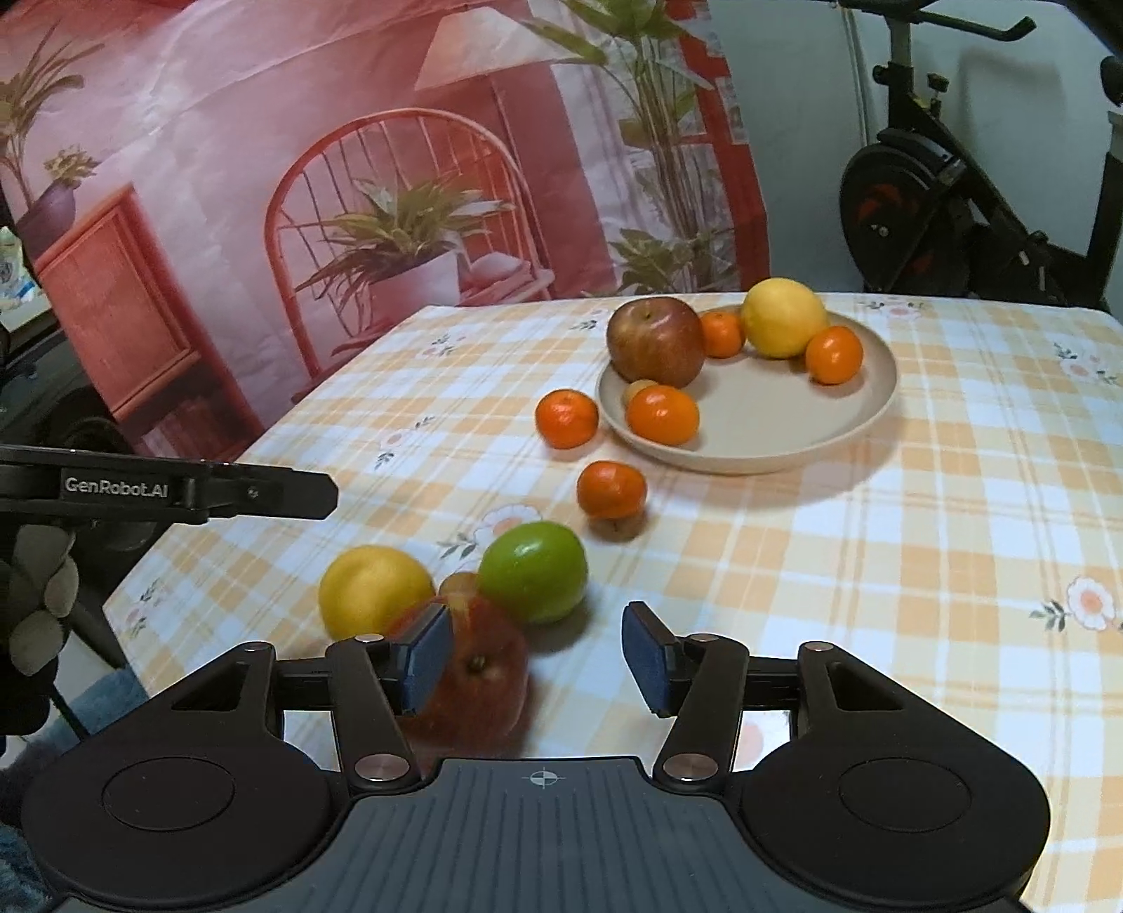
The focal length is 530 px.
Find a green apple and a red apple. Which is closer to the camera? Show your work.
Green apple: pixel (533, 570), depth: about 21.2 cm
Red apple: pixel (478, 678), depth: about 17.2 cm
Comparison: 17.2 < 21.2
Answer: red apple
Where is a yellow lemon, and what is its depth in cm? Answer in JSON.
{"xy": [375, 590], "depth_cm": 21.8}
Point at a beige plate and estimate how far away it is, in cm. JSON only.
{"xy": [794, 429], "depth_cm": 27.6}
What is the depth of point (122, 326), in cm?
55.5
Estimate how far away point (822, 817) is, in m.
0.04
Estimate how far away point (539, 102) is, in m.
0.66
